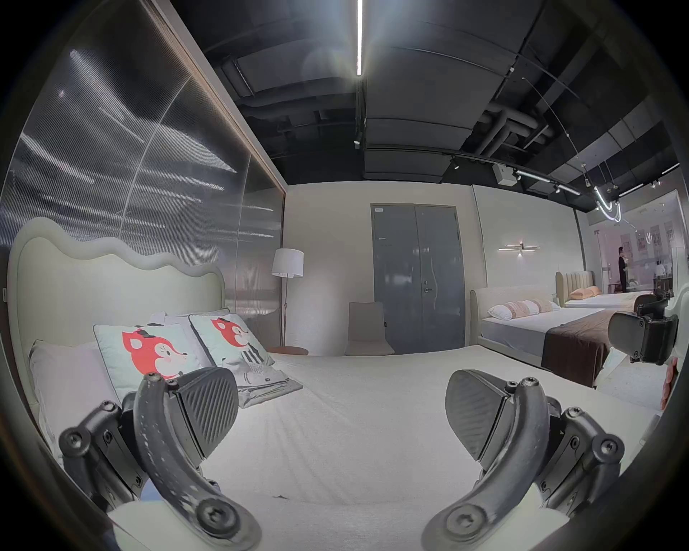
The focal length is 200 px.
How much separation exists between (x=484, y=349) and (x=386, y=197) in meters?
2.608

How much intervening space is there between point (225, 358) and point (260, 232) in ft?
6.134

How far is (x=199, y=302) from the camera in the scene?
112.7 cm

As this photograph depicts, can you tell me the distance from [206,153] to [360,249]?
230.8 centimetres

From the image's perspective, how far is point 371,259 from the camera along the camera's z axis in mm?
2957

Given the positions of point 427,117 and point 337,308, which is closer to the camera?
point 427,117

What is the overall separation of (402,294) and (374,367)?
1.938 meters

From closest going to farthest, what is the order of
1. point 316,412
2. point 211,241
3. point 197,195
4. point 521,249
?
point 316,412 → point 197,195 → point 211,241 → point 521,249

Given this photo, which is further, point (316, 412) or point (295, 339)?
point (295, 339)

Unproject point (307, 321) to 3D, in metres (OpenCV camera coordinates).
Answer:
(-0.546, 0.670, 2.886)

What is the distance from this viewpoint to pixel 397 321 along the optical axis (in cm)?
284.6

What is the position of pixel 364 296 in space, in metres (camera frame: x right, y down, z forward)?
(0.279, 0.300, 2.905)

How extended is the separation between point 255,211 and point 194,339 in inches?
69.48

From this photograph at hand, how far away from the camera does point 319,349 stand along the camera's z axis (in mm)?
2826

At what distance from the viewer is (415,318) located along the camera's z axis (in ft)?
9.304

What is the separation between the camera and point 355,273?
294.7cm

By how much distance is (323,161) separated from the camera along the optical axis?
3186 mm

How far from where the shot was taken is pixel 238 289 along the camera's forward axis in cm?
179.4

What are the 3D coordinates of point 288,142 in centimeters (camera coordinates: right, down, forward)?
(-105.9, -249.2, 320.8)

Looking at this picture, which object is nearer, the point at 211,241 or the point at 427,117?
the point at 211,241

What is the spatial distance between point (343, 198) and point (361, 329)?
6.779 feet

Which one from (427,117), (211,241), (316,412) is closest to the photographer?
(316,412)

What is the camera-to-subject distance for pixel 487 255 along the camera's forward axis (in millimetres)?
2827
